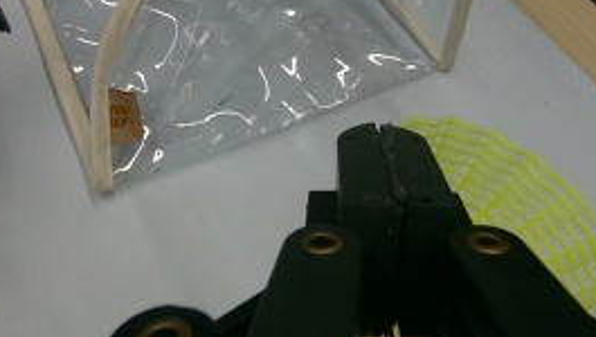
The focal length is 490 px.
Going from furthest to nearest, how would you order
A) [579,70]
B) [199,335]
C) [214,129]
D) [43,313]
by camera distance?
[579,70]
[214,129]
[43,313]
[199,335]

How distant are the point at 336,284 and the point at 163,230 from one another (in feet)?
0.754

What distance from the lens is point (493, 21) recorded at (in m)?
0.374

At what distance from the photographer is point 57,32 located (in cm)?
34.0

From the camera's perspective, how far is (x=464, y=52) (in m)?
0.355

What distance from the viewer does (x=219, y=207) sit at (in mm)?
289

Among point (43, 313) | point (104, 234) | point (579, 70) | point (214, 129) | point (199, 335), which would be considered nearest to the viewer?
point (199, 335)

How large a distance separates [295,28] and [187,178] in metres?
0.142

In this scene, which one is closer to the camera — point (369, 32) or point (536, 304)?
point (536, 304)

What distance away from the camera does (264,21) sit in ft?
1.181

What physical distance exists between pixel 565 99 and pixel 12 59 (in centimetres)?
38.3

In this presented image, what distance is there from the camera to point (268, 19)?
361 mm

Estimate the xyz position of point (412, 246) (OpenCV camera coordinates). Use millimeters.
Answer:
(19, 13, 80)

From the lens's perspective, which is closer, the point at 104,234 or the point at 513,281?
the point at 513,281

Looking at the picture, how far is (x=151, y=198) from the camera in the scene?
0.289 meters

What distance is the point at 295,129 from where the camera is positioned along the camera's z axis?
0.316 meters

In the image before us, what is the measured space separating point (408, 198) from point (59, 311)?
0.233 m

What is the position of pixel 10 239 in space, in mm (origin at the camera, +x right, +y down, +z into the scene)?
(-152, 37, 275)

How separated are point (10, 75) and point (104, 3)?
0.259 feet

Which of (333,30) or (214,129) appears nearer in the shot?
(214,129)

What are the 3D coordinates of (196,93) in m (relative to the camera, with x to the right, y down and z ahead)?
(-0.065, -0.050, 0.323)

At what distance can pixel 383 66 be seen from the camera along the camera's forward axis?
1.129 ft

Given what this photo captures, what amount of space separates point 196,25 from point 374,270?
0.994 feet
